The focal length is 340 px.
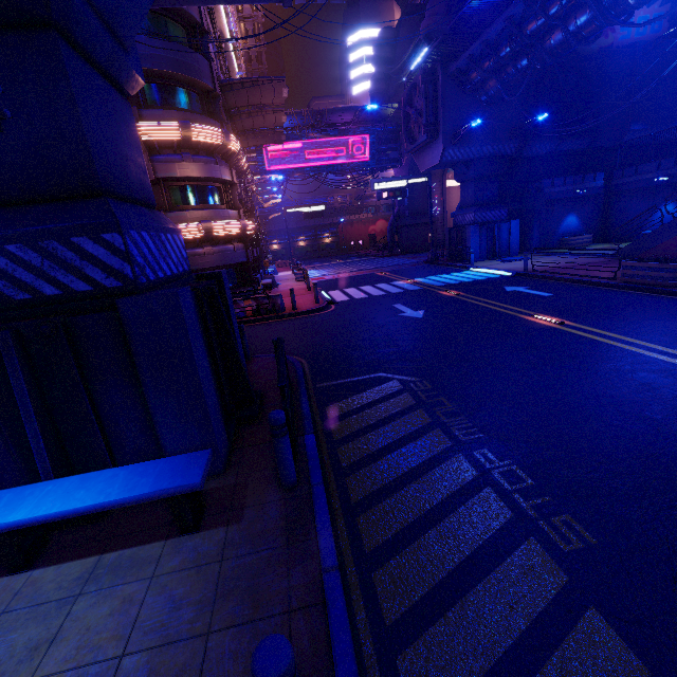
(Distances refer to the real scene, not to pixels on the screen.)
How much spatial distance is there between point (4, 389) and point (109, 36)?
5265mm

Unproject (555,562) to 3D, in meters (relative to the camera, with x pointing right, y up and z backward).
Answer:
(2.14, -2.20, -3.33)

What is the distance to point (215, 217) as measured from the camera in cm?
1894

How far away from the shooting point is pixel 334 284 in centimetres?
2497

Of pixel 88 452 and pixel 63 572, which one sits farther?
pixel 88 452

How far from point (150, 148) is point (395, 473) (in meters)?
19.7

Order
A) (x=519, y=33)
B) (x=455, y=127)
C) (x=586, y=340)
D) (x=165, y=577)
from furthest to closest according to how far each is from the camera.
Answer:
(x=455, y=127) → (x=519, y=33) → (x=586, y=340) → (x=165, y=577)

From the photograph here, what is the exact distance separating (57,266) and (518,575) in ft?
20.9

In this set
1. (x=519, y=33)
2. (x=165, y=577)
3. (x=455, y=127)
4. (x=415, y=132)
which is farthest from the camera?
(x=415, y=132)

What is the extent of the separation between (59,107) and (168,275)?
2504 millimetres

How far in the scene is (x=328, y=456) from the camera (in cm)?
538

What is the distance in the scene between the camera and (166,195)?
17.8 m

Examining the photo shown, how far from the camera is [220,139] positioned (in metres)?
18.3

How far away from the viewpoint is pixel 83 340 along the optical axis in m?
4.32

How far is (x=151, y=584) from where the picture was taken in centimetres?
341

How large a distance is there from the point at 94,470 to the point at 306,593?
3515 millimetres

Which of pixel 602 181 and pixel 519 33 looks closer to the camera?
pixel 519 33

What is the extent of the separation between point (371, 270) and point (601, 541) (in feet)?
94.0

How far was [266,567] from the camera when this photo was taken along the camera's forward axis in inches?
135

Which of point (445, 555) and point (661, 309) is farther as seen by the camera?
point (661, 309)

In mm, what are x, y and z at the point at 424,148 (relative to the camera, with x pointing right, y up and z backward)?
(6499, 14313, -25516)

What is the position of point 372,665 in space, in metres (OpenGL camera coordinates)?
(0.28, -2.62, -2.71)

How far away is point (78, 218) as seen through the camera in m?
4.35
